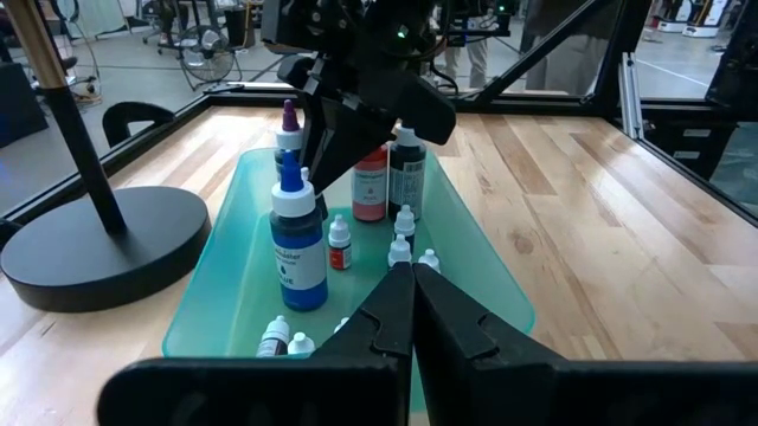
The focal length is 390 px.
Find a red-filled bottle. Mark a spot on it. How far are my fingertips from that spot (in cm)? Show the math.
Where the fingertips would meet: pixel (417, 284), depth ~ 11.0 cm
Red-filled bottle: pixel (370, 191), depth ~ 37.7 cm
Forward = object depth - fingertip depth = 37.7 - 11.0 = 26.7 cm
Right of the fingertips ~ -2.2 cm
Down from the fingertips ~ -4.5 cm
Straight-line distance = sqrt(forward**2 + right**2 + down**2) = sqrt(26.7**2 + (-2.2)**2 + (-4.5)**2) = 27.2 cm
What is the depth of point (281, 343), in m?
0.241
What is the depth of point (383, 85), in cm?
22.8
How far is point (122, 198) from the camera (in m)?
0.369
